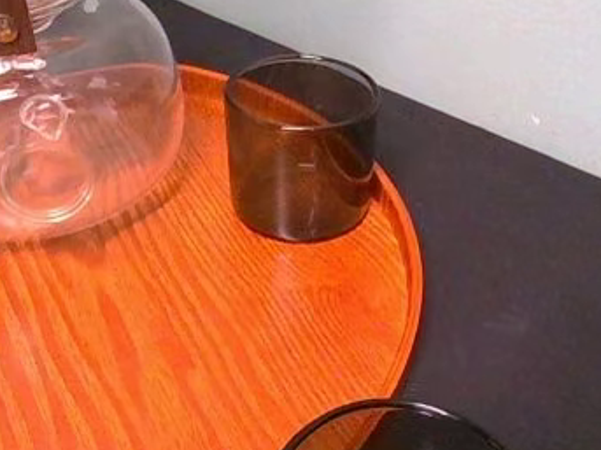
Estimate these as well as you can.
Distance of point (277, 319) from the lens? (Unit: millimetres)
275 millimetres
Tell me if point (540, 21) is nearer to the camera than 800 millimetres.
Yes
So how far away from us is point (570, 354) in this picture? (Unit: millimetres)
264 millimetres
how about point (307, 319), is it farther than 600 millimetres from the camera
No
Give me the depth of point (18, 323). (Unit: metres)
0.27 metres
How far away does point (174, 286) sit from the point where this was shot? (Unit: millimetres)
291 millimetres
